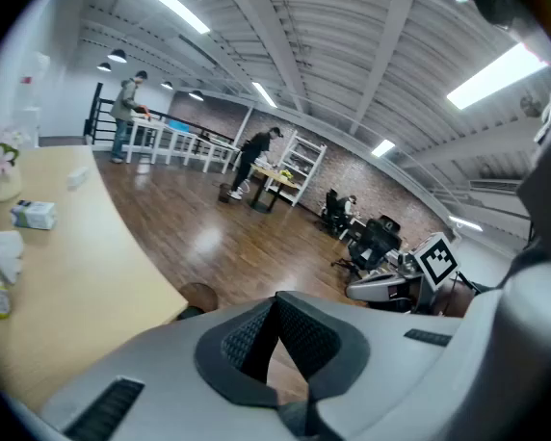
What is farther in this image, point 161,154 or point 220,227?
point 161,154

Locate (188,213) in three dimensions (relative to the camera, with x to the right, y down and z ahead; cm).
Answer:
(-116.9, -9.4, 177.3)

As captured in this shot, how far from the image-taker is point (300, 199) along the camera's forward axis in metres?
4.656

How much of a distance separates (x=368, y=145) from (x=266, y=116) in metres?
3.590

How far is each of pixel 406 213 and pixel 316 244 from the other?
131.00 inches

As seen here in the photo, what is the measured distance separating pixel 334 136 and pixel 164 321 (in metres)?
5.036

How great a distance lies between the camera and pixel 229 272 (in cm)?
130.6

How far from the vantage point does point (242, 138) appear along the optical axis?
494.3 cm

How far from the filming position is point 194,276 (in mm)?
1057

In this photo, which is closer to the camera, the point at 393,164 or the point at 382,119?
the point at 382,119

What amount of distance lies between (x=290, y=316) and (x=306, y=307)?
1.5 centimetres

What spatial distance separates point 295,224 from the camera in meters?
3.477

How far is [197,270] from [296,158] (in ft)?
14.419

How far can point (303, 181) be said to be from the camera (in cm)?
450.4

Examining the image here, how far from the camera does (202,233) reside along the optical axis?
1.592 meters

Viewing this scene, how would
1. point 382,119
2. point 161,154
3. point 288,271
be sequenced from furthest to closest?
point 161,154 → point 382,119 → point 288,271

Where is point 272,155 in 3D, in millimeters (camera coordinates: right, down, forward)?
(-116, -2252, 4745)

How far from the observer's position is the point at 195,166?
12.396ft

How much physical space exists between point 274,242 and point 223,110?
5703 millimetres

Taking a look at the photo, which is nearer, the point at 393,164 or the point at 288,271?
the point at 288,271

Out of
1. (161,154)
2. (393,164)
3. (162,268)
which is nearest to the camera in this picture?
(162,268)

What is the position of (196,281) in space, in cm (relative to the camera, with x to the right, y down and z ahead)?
(-63.6, 49.4, 103.1)

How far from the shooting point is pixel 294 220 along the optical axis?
3.690m
